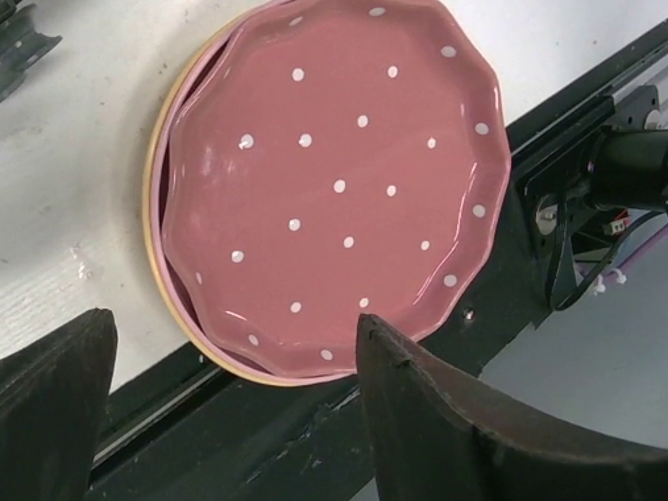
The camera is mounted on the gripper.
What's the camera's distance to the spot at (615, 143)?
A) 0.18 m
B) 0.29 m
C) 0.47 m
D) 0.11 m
C) 0.47 m
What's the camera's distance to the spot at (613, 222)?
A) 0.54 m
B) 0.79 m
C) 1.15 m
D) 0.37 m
A) 0.54 m
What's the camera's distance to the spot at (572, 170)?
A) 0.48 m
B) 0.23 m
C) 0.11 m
A) 0.48 m
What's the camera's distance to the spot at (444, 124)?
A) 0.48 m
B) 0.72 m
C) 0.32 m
C) 0.32 m
